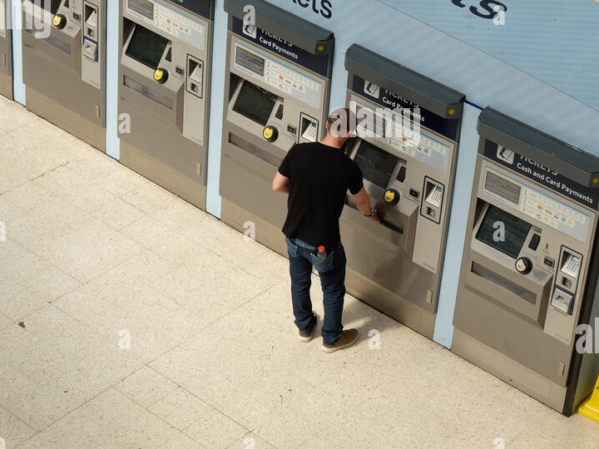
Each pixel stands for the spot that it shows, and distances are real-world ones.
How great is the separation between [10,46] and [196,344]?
3.11m

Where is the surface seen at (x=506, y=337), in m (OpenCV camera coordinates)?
(1.18, 0.65, 7.41)

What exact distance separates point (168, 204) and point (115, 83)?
0.90m

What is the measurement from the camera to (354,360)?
7.72m

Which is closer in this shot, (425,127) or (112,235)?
(425,127)

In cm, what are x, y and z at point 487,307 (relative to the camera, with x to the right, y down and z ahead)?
(107, 47, 739)

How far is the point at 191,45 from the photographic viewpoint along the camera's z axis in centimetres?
828

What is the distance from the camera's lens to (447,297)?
763 centimetres

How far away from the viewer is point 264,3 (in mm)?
7753

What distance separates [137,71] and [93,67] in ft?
1.49

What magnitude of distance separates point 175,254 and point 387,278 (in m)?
1.46

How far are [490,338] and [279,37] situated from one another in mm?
2166

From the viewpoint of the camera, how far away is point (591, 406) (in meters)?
7.37

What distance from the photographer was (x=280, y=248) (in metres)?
8.49

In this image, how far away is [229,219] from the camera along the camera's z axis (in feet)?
28.7

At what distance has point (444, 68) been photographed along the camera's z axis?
7062 mm

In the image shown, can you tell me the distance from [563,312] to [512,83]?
1287 mm

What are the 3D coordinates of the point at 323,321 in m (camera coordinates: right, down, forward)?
(0.14, 0.58, 7.87)

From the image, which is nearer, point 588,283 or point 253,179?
point 588,283

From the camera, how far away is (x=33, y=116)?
32.1 ft
